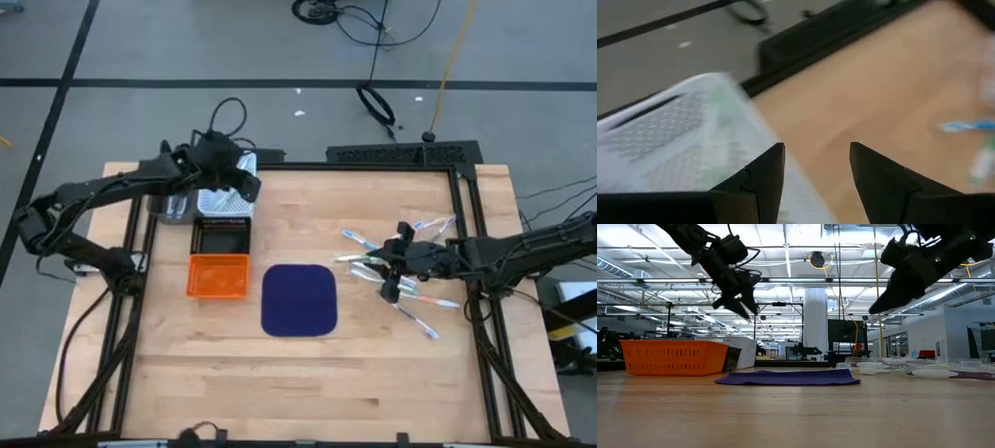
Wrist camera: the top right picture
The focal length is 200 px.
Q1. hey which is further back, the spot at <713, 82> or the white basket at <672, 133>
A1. the white basket at <672, 133>

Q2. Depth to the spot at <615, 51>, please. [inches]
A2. around 45.7 inches

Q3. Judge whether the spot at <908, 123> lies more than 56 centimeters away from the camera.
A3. no

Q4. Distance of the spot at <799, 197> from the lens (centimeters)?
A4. around 19.5 centimeters

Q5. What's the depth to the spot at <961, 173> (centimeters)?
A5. around 29.1 centimeters

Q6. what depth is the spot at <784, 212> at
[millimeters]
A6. around 228 millimeters

